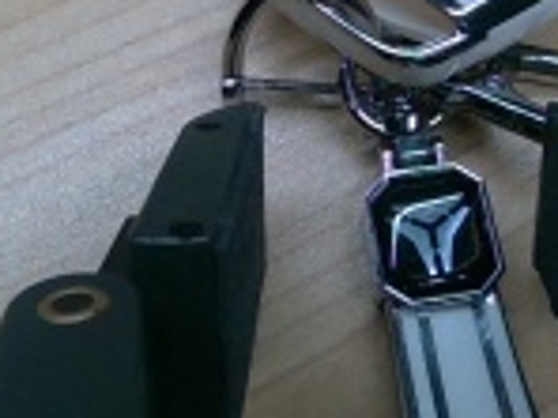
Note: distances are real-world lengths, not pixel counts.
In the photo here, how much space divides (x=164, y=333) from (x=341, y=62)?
54 mm

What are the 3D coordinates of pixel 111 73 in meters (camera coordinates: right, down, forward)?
(-0.025, -0.021, 0.124)

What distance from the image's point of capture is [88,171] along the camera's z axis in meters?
0.119

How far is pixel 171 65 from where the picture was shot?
12.4cm

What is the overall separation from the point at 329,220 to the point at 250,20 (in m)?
0.031

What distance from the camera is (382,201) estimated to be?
4.22 inches

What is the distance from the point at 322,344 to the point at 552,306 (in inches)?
1.19

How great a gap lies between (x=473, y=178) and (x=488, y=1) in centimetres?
2.3

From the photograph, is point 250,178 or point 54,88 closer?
point 250,178

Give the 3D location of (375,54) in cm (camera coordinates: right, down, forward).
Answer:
(1.3, -2.0, 10.6)

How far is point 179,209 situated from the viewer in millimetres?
76

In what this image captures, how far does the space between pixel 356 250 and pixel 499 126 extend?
27 mm

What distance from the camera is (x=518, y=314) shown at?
11.1 cm

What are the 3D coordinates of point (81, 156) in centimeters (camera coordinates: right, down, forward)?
(-2.8, -0.8, 12.0)

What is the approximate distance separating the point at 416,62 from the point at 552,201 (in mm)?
27

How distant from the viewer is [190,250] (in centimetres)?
7.2

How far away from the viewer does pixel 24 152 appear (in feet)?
0.394

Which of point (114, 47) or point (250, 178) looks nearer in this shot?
point (250, 178)

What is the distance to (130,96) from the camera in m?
0.122

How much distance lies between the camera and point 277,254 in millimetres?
115
